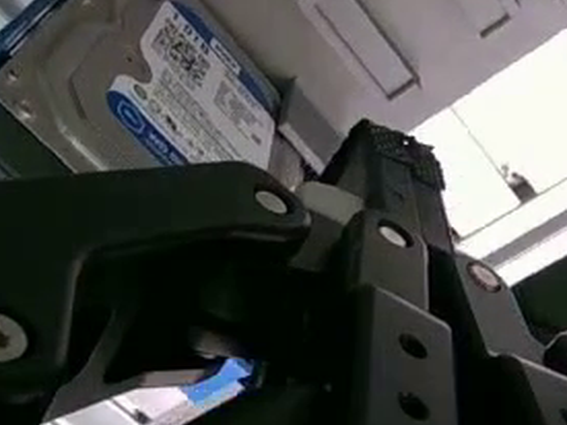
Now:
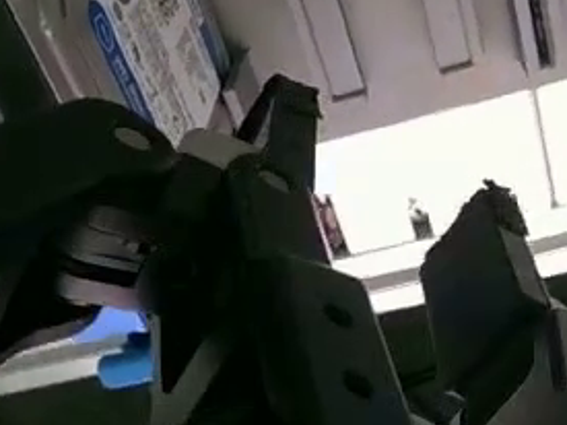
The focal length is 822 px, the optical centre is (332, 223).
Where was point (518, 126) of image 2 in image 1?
out of view
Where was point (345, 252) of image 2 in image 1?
[457, 238]
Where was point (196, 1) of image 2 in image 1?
[227, 52]
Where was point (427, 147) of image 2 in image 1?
[500, 111]
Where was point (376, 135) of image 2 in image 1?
[445, 116]
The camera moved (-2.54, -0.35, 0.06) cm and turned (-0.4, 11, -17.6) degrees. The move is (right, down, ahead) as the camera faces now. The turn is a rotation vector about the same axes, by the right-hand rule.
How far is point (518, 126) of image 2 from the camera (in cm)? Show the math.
Same point in image 1: out of view, so can't triangulate
Depth by eye ≈ 34.5 cm
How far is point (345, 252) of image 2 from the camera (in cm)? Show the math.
Same point in image 1: (457, 238)
Lens distortion: small
Corrected for the turn = (457, 238) rotated by (0.4, -11, 17.6) degrees = (291, 245)
Disparity in x = 291 − 345 = -54 px
Pixels from centre = 291 − 332 = -41 px
Depth = (focal length × move right − pixels from centre × move ahead) ÷ disparity = (822 × (-2.54) − (-41) × 0.06) ÷ (-54) = (-2087.88 − (-2.46)) ÷ (-54) = -2085.42 ÷ (-54) = 38.6 cm
